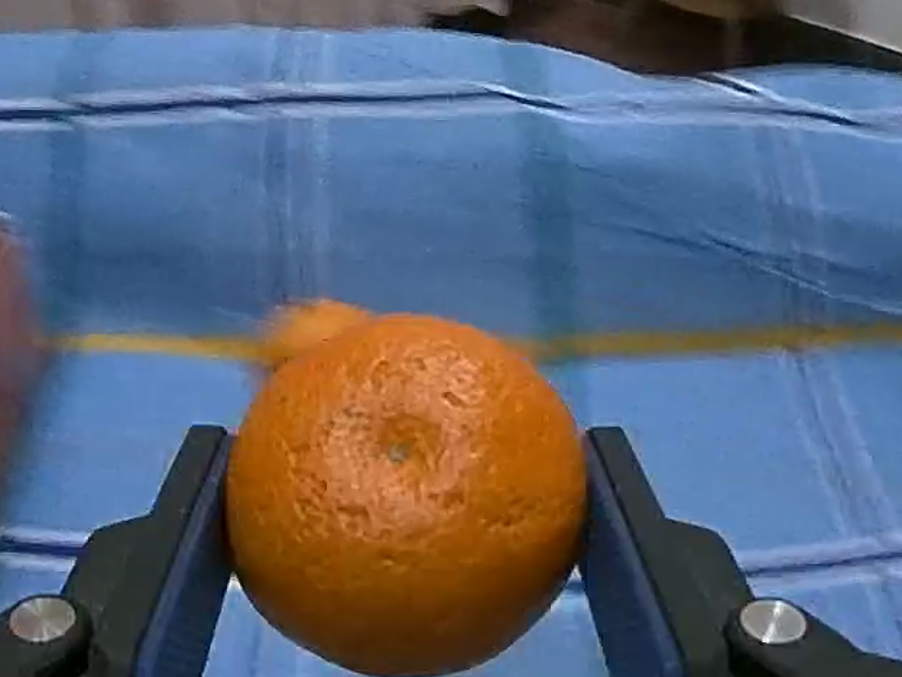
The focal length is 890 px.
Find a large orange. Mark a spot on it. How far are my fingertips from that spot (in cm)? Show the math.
Where the fingertips would meet: pixel (406, 464), depth ≈ 12.9 cm
Large orange: pixel (408, 491), depth ≈ 9.5 cm
Ahead = object depth − fingertip depth = 9.5 − 12.9 = -3.4 cm
Right of the fingertips ≈ 0.0 cm
Down from the fingertips ≈ -0.7 cm
Straight-line distance = √(ahead² + right² + down²) = √((-3.4)² + 0.0² + (-0.7)²) = 3.5 cm
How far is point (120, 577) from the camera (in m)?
0.083
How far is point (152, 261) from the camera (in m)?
0.273
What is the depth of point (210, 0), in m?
1.342
